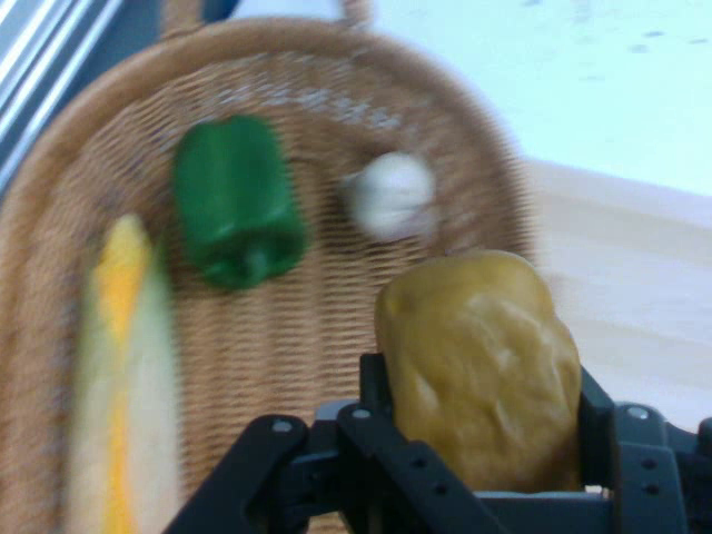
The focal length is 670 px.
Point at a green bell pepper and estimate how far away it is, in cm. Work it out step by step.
Position in the image: (236, 203)
Endpoints: (214, 121), (256, 284)
Size in the image = sqrt((256 - 214)^2 + (284 - 121)^2) = 168 px
Real size: about 9.1 cm
Distance from the camera = focal length * real size / size in the image = 670 * 9.1 / 168 = 36.3 cm
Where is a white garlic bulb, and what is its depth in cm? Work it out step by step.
Position in the image: (389, 195)
Endpoints: (344, 203), (434, 191)
Size in the image = sqrt((434 - 344)^2 + (203 - 191)^2) = 91 px
Real size: about 5.1 cm
Distance from the camera = focal length * real size / size in the image = 670 * 5.1 / 91 = 37.5 cm
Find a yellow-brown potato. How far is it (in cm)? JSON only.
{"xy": [484, 361], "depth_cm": 14.5}
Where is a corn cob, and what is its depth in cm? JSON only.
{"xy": [124, 368], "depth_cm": 32.8}
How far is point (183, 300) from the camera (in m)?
0.385
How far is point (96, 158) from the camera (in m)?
0.373
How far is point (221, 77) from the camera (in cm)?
38.2
